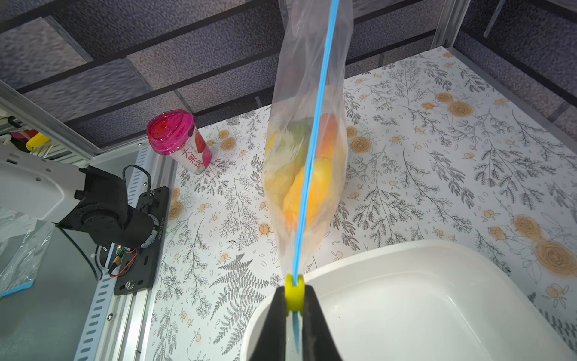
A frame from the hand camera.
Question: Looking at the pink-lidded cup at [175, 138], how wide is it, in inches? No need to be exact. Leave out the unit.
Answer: 3

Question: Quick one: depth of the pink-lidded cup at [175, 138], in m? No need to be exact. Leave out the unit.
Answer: 0.37

